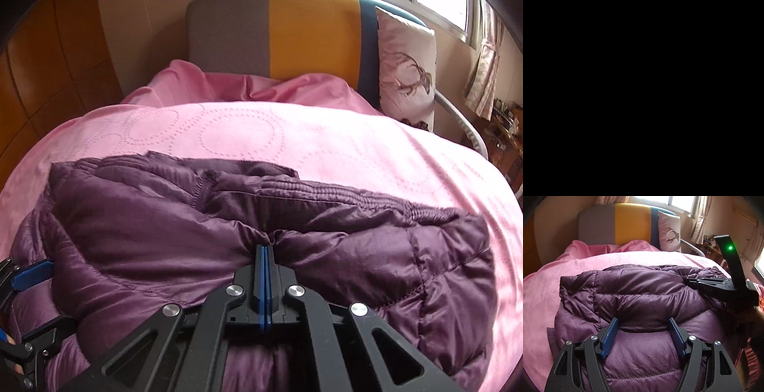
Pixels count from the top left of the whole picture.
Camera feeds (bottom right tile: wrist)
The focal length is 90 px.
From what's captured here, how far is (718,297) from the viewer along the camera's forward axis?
114mm

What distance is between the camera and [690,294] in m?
0.143

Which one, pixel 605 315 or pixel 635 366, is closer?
pixel 635 366

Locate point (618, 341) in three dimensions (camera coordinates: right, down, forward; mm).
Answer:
(-29, 51, 96)

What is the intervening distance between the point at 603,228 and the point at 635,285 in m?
0.888

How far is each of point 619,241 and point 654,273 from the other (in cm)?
86.1

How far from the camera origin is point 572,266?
0.852 feet

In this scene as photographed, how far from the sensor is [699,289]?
0.477 feet

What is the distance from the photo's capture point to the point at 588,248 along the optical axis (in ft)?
2.171

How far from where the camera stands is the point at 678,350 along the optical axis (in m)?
0.078

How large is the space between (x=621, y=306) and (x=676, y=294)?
0.085 metres

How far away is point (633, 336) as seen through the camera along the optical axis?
107 millimetres

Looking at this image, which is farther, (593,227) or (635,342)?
(593,227)

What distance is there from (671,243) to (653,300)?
100.1cm

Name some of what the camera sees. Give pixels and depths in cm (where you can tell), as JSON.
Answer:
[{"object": "pink bedspread", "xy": [545, 289]}, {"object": "deer-print pillow", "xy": [669, 230], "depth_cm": 79.1}, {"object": "puffy purple quilted jacket", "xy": [636, 289], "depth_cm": 13.6}]

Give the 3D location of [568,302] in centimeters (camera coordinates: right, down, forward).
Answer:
(-12.6, 1.0, 11.5)

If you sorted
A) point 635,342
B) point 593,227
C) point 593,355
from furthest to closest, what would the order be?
point 593,227 → point 635,342 → point 593,355

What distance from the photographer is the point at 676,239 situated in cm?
87.0
